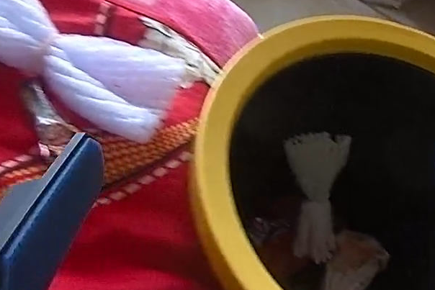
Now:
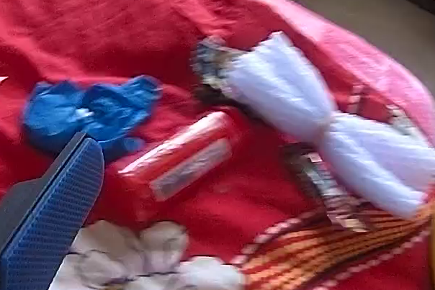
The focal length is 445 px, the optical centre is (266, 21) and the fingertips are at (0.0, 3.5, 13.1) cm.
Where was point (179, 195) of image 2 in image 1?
out of view
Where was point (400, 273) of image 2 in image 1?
[149, 205]
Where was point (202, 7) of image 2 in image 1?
out of view
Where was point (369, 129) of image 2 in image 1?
[96, 47]
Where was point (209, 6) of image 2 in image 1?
out of view
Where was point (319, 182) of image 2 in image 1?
[38, 112]
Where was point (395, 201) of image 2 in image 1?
[119, 122]
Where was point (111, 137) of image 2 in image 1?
out of view
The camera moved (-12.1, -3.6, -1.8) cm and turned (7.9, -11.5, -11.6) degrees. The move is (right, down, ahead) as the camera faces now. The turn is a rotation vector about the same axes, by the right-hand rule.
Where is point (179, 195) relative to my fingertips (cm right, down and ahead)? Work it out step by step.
Same point in image 1: out of view, so can't triangulate
Depth ~ 22.5 cm
Right of the camera ~ -4.7 cm
Down from the camera ~ 9.5 cm
From the fingertips = (right, down, depth) - fingertips = (-4.7, 9.5, 22.5) - (0.0, 3.5, 13.1) = (-4.7, 6.0, 9.4) cm
Between the fingers? no
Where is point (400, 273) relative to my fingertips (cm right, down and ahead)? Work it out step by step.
Same point in image 1: (149, 205)
Lens distortion: too large to triangulate
Depth ~ 23.0 cm
Right of the camera ~ 8.2 cm
Down from the camera ~ 15.4 cm
From the fingertips = (right, down, depth) - fingertips = (8.2, 15.4, 23.0) - (0.0, 3.5, 13.1) = (8.2, 11.9, 9.9) cm
Between the fingers? no
